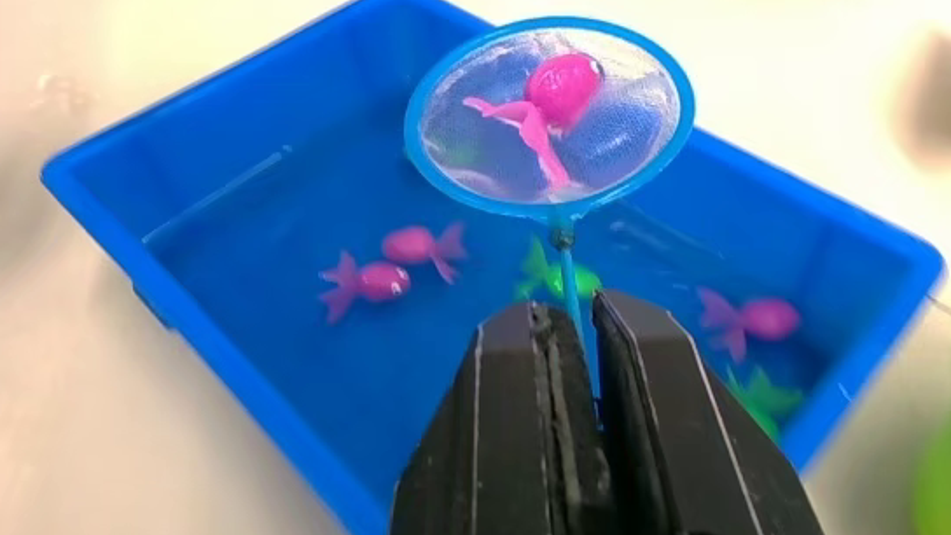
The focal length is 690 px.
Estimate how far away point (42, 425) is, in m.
0.28
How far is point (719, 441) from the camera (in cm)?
6.3
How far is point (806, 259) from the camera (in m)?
0.25
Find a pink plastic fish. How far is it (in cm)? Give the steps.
Position in the image: (768, 319)
Opposite edges: (702, 322), (788, 335)
Size in pixels = √((788 − 702)² + (335 − 322)²) = 87 px
Real size ≈ 3.3 cm
Distance = focal length × real size / size in pixels = 690 × 3.3 / 87 = 26.2 cm
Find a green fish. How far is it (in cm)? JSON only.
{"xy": [768, 402], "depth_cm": 24.4}
